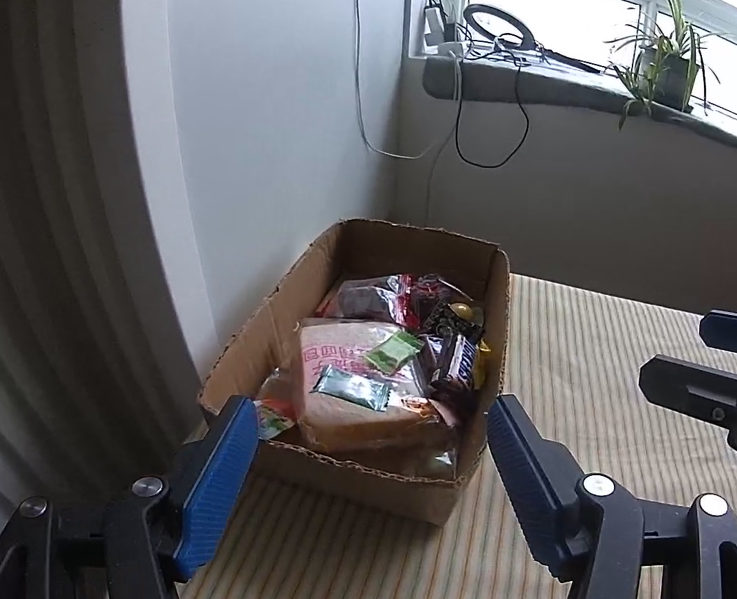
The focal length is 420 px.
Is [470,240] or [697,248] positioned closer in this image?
[470,240]

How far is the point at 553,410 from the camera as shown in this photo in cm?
30.8

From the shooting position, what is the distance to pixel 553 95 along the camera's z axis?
650mm

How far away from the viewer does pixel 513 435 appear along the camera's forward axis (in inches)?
3.47

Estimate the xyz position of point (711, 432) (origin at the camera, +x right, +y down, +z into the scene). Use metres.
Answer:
(0.309, 0.122, 0.273)

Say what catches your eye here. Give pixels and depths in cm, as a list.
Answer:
- brown cardboard box (368, 482): 20.6 cm
- small green packet (395, 351): 29.7 cm
- chocolate bar (457, 362): 29.2 cm
- potted plant (663, 69): 55.7 cm
- bagged bread loaf (335, 417): 25.3 cm

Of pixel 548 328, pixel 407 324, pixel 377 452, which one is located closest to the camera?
pixel 377 452

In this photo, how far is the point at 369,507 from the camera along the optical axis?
9.34 inches

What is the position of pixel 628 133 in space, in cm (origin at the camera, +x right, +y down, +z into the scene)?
(48.4, -30.7, 63.5)

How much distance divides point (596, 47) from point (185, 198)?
58.44 inches

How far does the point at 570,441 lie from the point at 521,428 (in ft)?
0.787

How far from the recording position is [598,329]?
385 mm

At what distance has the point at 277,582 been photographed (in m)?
0.201

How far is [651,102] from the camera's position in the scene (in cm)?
58.8

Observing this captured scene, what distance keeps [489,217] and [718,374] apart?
0.747 metres

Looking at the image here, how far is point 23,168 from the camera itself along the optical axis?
212mm

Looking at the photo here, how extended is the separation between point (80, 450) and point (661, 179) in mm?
987

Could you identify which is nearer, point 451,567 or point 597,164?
point 451,567
